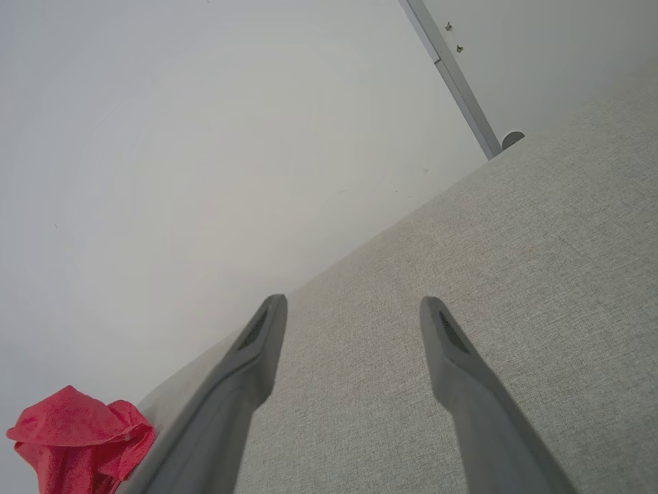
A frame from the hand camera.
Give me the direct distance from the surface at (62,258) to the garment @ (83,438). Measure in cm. 45.4
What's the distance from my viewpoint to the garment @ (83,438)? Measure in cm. 41.6
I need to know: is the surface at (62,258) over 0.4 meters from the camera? Yes
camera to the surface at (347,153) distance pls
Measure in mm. 602
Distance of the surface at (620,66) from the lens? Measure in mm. 545
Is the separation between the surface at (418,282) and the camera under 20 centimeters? No
